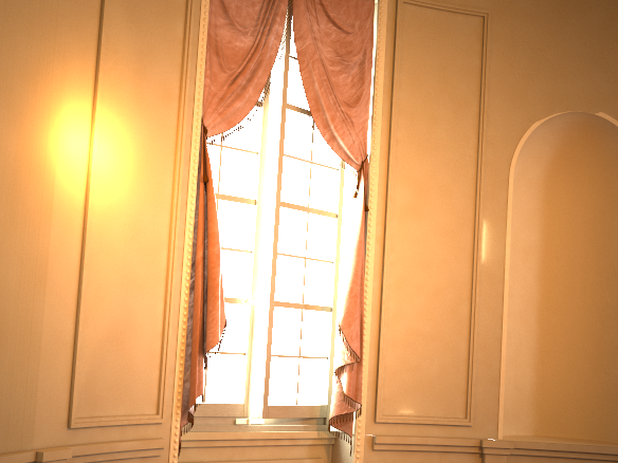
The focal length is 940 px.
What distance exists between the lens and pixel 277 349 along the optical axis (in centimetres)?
578

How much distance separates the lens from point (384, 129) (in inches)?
244

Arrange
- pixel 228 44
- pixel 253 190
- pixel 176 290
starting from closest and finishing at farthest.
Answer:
pixel 176 290
pixel 228 44
pixel 253 190

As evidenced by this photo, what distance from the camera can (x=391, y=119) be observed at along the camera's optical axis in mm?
6200

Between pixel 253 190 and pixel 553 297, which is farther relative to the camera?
pixel 553 297

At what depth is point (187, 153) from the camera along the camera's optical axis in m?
5.22

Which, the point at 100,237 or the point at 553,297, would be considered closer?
the point at 100,237

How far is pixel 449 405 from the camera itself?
618cm

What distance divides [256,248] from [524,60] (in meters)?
2.33

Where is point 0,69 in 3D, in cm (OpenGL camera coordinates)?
(-130, 69, -394)

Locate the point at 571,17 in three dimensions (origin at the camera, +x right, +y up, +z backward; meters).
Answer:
(1.81, 1.48, -6.62)

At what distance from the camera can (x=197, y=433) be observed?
17.8 ft

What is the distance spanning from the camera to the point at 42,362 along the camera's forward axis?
4.25 m

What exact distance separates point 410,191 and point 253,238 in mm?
1131

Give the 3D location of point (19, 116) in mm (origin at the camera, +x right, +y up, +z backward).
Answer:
(-1269, 503, -4083)

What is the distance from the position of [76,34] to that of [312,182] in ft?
6.74

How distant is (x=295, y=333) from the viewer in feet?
19.4

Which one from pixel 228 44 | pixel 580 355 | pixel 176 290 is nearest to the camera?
pixel 176 290

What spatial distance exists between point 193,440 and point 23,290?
1.73 meters

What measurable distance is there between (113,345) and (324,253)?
1.84 metres

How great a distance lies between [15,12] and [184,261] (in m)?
1.69

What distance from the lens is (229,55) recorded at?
5472 mm

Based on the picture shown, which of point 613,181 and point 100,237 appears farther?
point 613,181
